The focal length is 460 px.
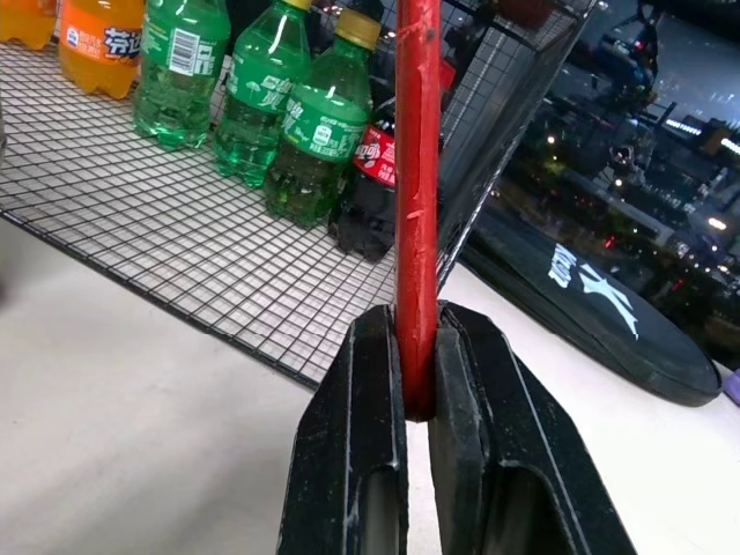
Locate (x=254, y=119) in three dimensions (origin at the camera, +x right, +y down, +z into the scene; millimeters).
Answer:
(-85, -123, 350)

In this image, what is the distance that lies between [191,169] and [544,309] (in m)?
0.336

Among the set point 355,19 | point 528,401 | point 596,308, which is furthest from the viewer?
point 596,308

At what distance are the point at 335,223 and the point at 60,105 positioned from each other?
23.6cm

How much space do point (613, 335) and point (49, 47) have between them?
0.591 meters

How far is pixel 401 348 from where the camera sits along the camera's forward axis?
0.082 metres

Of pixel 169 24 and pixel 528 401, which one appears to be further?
pixel 169 24

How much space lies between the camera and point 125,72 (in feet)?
1.267

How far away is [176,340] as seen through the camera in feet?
0.698

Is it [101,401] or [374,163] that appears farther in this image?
[374,163]

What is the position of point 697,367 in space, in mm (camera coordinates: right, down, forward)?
(327, 87, 444)

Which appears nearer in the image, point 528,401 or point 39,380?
point 528,401

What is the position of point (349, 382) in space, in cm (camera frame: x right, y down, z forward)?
(-0.2, 1.6, 7.0)

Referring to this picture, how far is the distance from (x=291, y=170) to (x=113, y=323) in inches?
7.16

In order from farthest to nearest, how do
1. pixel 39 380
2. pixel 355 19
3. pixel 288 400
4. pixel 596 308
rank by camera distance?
pixel 596 308 → pixel 355 19 → pixel 288 400 → pixel 39 380

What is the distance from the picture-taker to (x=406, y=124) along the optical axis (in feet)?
0.266

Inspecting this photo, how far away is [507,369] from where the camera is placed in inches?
2.78

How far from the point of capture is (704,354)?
0.494 meters

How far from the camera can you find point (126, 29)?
368mm

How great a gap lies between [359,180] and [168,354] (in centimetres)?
19.4

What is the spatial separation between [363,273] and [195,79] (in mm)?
195

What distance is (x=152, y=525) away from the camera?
142mm

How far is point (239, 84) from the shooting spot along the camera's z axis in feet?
1.110
